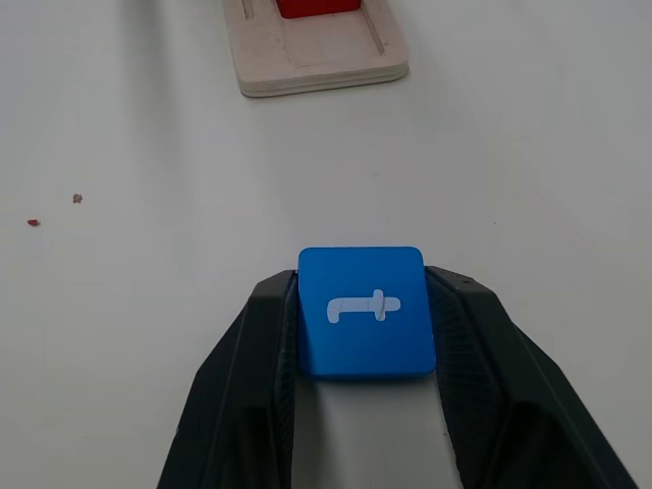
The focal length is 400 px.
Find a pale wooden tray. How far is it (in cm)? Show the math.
Location: (283, 56)
Opposite edges: (231, 48), (406, 48)
Apparent span = 406 - 231 = 175 px
Real span ≈ 6.2 cm
Depth = focal length × real span / apparent span = 400 × 6.2 / 175 = 14.2 cm
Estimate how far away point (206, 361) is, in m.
0.07
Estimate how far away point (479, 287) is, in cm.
8.0
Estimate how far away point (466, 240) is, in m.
0.12
